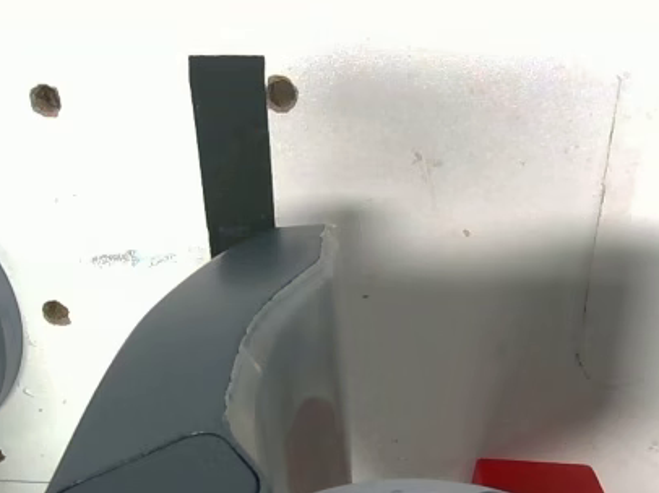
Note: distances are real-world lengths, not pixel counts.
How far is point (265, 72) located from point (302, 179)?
0.099 feet

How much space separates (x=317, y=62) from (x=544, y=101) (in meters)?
0.06

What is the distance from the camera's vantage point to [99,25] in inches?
6.51

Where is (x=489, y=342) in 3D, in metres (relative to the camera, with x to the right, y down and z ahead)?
(0.050, 0.030, 0.196)

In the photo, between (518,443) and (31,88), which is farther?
(518,443)

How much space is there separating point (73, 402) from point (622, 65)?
0.20 meters

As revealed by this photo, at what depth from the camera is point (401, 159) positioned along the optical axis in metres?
0.17

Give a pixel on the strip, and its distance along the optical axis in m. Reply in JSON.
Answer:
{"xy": [232, 153], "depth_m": 0.177}

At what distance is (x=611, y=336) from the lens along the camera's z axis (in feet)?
0.63

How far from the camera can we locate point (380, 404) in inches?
8.13

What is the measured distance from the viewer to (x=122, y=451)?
7.6 centimetres

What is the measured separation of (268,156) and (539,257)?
8.3 centimetres

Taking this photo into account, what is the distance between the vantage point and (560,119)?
0.552 feet

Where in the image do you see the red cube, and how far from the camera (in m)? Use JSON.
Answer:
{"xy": [542, 484], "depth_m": 0.208}

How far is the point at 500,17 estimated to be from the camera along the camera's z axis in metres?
0.16

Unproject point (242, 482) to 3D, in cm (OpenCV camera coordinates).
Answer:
(-1.0, 2.7, 7.0)

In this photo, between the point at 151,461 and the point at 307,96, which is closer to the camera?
the point at 151,461

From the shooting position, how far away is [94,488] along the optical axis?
0.07 m

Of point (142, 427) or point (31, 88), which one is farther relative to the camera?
point (31, 88)
